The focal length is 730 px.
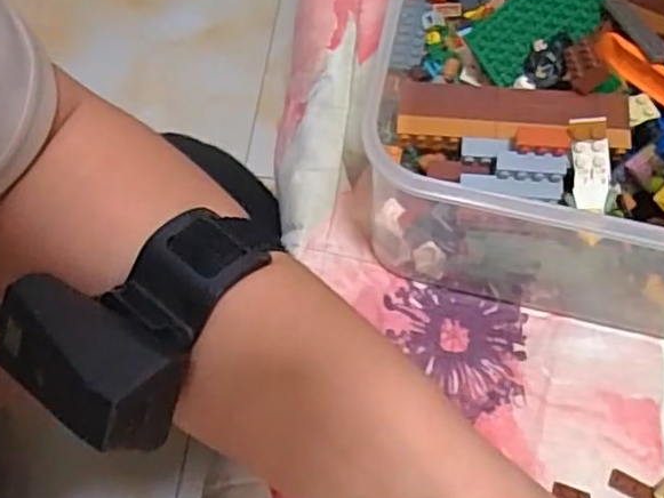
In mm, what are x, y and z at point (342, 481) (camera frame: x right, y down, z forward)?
(3, 71, 234)

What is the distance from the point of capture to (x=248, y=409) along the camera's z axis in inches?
9.69

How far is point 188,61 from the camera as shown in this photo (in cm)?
101.4

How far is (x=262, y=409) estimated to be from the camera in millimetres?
244

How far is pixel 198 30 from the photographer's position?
100.3cm

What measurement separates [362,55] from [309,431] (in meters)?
0.242

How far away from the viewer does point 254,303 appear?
0.831ft

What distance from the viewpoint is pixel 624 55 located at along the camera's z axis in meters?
0.363

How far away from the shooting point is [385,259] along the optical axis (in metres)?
0.369

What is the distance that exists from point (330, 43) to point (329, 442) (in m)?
0.261

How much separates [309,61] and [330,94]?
0.120 feet

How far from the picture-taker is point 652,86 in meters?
0.367

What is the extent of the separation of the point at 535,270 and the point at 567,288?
1.7 centimetres

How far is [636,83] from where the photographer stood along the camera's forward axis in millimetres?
371

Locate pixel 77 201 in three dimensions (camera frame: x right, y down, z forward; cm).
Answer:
(-9.9, -2.0, 28.3)

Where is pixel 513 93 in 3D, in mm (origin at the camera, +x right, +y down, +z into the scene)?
(92, -80, 363)
